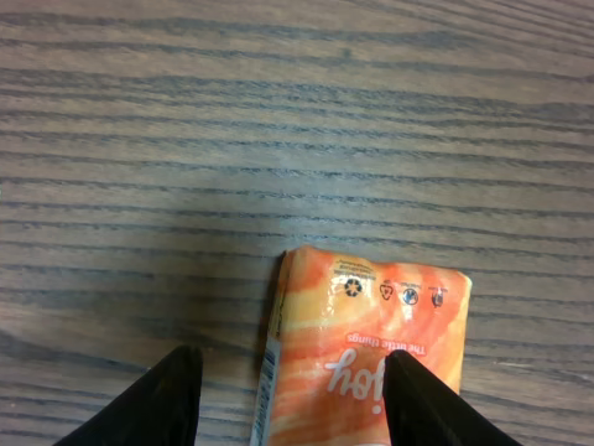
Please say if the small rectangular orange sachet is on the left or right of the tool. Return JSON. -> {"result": "right"}
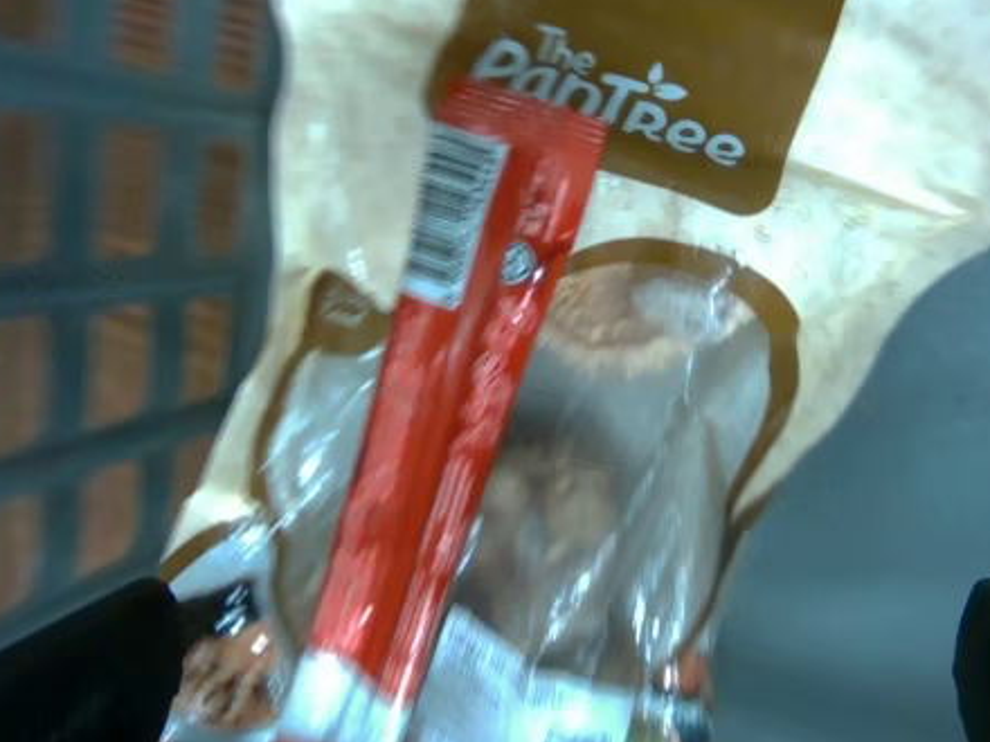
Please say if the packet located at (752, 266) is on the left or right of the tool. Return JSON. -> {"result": "right"}
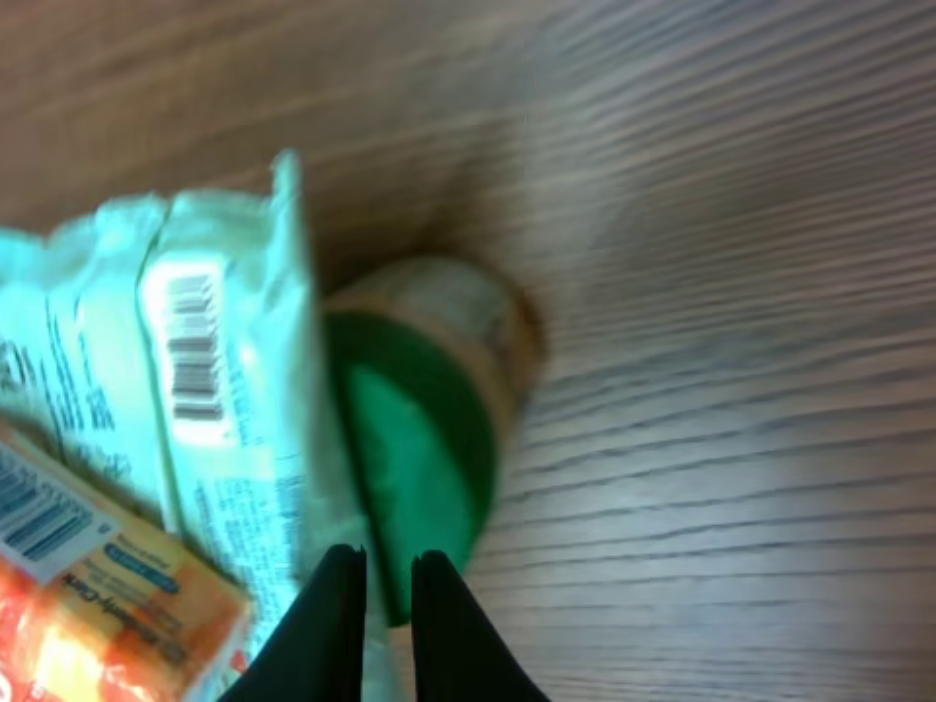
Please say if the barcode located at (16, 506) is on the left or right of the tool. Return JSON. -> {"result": "left"}
